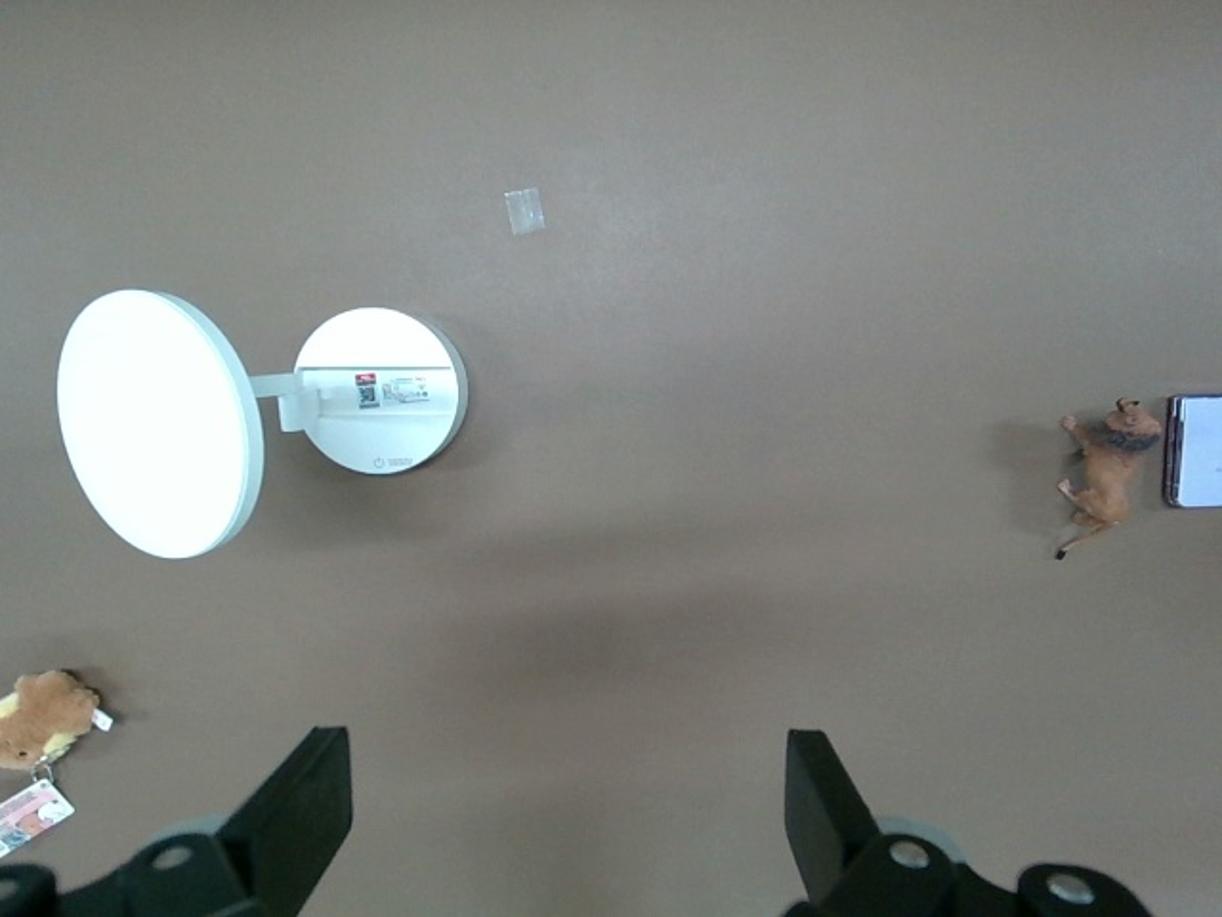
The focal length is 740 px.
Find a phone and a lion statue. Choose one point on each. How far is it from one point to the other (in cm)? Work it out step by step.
Phone: pixel (1192, 449), depth ≈ 55.5 cm
Lion statue: pixel (1104, 470), depth ≈ 53.2 cm
Offset across the image ≈ 8.4 cm
Depth offset = 55.5 − 53.2 = 2.3 cm
Total distance = √(offset across the image² + depth offset²) = √(8.4² + 2.3²) = 8.7 cm
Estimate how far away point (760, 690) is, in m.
0.593
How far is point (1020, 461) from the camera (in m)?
0.567
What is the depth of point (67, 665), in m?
0.585
